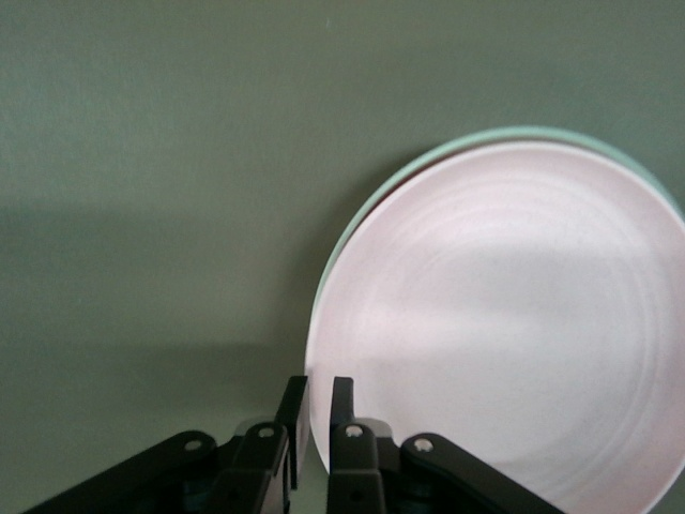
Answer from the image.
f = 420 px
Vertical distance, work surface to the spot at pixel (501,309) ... 1.7 centimetres.
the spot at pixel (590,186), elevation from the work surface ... 2.8 centimetres.
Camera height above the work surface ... 20.1 centimetres.
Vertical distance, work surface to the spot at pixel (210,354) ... 0.0 centimetres.
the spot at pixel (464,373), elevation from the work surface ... 1.7 centimetres.
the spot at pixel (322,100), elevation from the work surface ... 0.0 centimetres.
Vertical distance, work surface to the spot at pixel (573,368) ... 1.9 centimetres.
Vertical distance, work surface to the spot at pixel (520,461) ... 2.2 centimetres.
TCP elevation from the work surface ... 4.7 centimetres.
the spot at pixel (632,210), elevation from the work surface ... 3.0 centimetres.
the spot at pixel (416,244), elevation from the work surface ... 1.9 centimetres.
